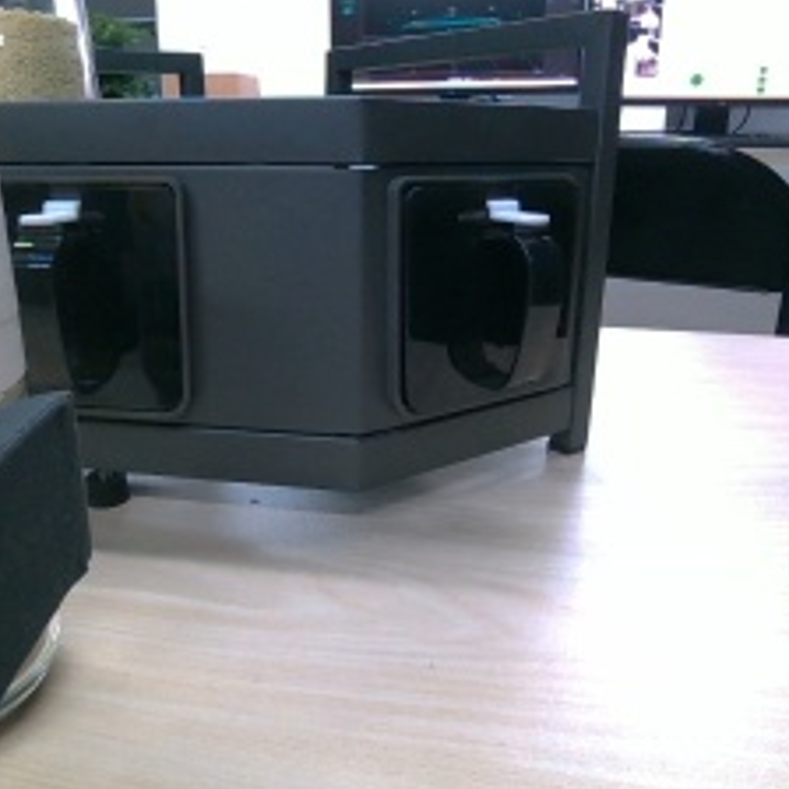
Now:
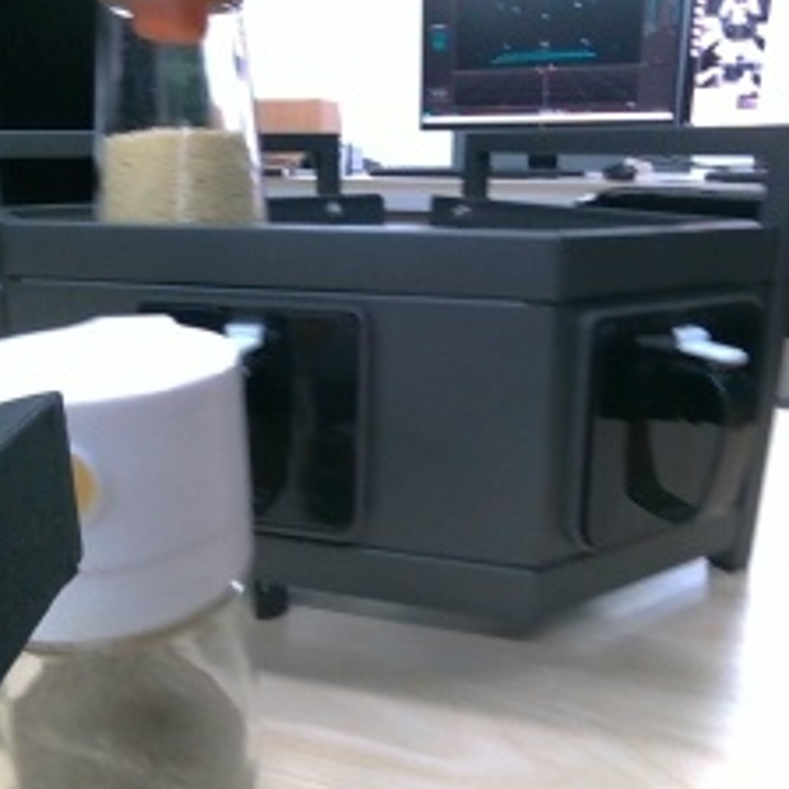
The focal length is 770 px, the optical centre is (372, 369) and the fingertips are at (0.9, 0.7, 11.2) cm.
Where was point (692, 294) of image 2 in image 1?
[506, 168]
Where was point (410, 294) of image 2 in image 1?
[223, 163]
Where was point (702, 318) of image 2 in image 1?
[516, 192]
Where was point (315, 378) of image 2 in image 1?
[138, 253]
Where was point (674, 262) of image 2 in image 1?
[484, 133]
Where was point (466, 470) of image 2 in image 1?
[288, 340]
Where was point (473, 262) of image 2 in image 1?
[281, 127]
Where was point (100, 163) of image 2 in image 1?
out of view
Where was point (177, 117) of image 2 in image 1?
out of view
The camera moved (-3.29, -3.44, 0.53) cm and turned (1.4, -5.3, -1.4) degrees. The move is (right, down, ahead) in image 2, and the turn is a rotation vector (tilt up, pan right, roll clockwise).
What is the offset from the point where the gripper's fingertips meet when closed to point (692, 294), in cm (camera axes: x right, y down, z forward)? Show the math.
Same point in image 1: (506, 168)
Lens distortion: small
With the camera's turn undone = (506, 168) rotated by (-1.4, 5.3, 1.4) degrees = (585, 188)
Shift in x = 585 - 692 = -107 px
Pixels from centre = 585 - 372 = 213 px
Depth = (focal length · move right - pixels from centre · move ahead) / shift = (770 · (-3.29) - 213 · 0.53) / (-107) = (-2533.3 - 112.89) / (-107) = -2646.19 / (-107) = 24.7 cm
Right of the camera = (x - centre x) · depth / focal length = (692 - 372) · 24.7 / 770 = 10.3 cm
Down from the camera = (y - centre y) · depth / focal length = (294 - 369) · 24.7 / 770 = -2.4 cm
From the fingertips = (right, down, depth) - fingertips = (10.3, -2.4, 24.7) - (0.9, 0.7, 11.2) = (9.4, -3.1, 13.5) cm
Between the fingers? no
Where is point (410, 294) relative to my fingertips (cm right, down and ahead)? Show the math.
Same point in image 1: (223, 163)
Lens distortion: small
With the camera's turn undone = (223, 163) rotated by (-1.4, 5.3, 1.4) degrees = (301, 183)
Shift in y = 183 - 294 = -111 px
Pixels from centre = 183 - 369 = -186 px
Depth = (focal length · move down - pixels from centre · move ahead) / shift = (770 · (-3.44) - (-186) · 0.53) / (-111) = (-2648.8 - (-98.58)) / (-111) = -2550.22 / (-111) = 23.0 cm
Right of the camera = (x - centre x) · depth / focal length = (410 - 372) · 23.0 / 770 = 1.1 cm
Down from the camera = (y - centre y) · depth / focal length = (294 - 369) · 23.0 / 770 = -2.2 cm
From the fingertips = (right, down, depth) - fingertips = (1.1, -2.2, 23.0) - (0.9, 0.7, 11.2) = (0.2, -2.9, 11.8) cm
Between the fingers? no
